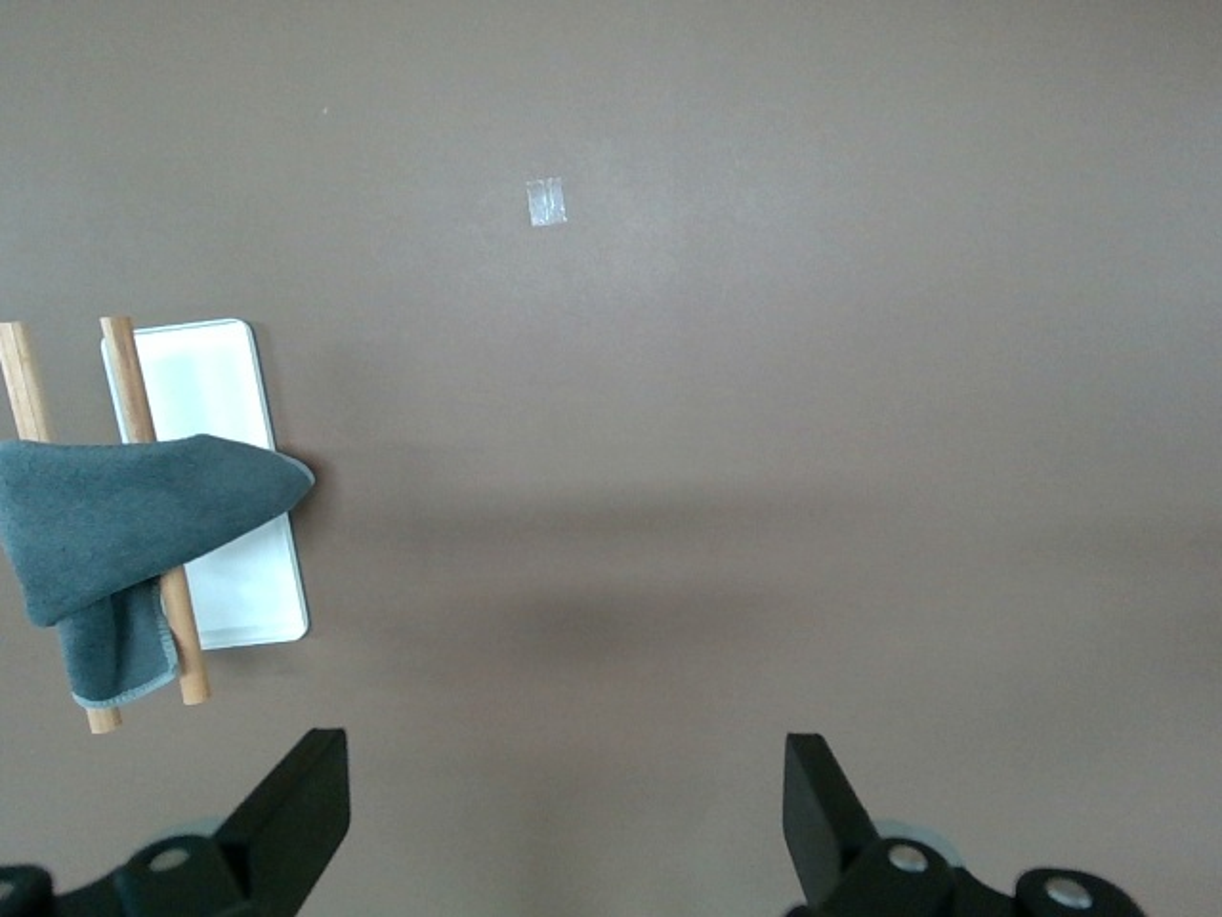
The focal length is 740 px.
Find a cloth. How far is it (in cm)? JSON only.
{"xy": [96, 516], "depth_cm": 40.9}
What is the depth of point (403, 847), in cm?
59.2
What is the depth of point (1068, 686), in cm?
55.9
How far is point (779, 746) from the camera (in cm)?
57.1
